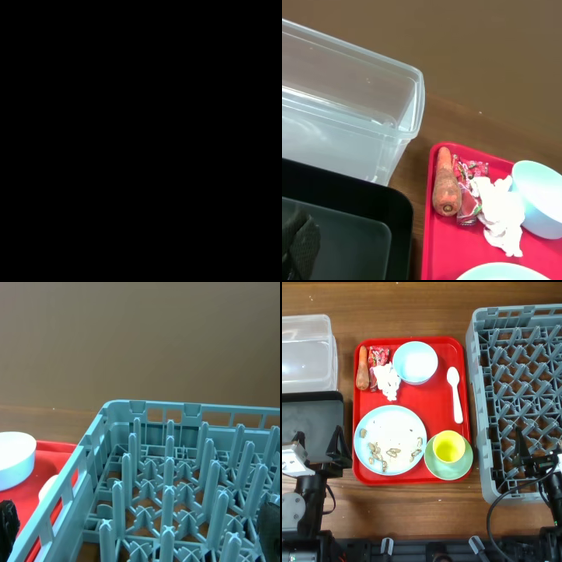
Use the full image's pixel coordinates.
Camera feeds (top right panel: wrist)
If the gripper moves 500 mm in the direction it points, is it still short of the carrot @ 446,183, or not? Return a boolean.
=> False
